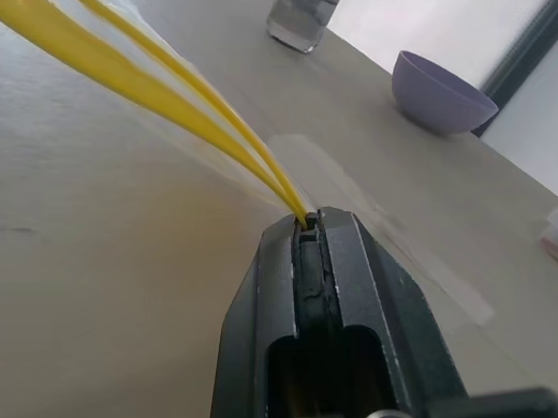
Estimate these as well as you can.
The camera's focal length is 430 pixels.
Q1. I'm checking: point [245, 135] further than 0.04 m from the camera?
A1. Yes

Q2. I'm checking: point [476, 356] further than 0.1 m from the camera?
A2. Yes

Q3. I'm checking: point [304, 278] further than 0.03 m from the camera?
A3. Yes

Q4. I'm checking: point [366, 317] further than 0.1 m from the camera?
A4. No

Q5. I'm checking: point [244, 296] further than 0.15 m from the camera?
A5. No

